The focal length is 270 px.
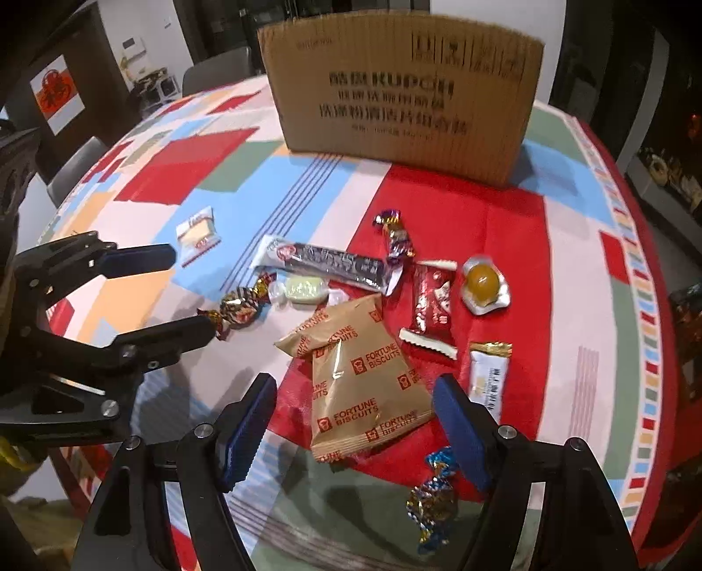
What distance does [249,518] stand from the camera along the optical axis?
11.3 centimetres

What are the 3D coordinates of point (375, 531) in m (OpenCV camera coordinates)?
(0.011, 0.124, 0.108)

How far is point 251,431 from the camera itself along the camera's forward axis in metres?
0.08

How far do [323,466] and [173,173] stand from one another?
411 millimetres

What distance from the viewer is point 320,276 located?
0.18 m

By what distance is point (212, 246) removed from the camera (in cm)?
21.0

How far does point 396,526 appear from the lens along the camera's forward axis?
108mm

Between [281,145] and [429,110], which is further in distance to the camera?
[281,145]

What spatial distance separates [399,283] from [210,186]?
0.24 metres

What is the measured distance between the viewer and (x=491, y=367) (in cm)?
13.6

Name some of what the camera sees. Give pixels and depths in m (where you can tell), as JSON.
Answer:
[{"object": "purple candy", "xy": [397, 236], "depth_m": 0.172}, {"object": "cardboard box", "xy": [404, 97], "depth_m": 0.169}, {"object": "long dark bar", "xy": [325, 263], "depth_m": 0.171}, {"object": "clear cake packet", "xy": [197, 235]}, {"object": "brown foil candy", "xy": [238, 307], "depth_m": 0.167}]

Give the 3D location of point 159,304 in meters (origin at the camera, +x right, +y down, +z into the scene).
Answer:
(-0.168, 0.002, 0.190)

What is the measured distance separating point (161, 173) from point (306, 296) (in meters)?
0.37

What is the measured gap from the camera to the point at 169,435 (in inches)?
5.47

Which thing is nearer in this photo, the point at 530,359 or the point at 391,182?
the point at 530,359

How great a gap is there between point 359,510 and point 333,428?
0.06m

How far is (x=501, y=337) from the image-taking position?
0.499 ft
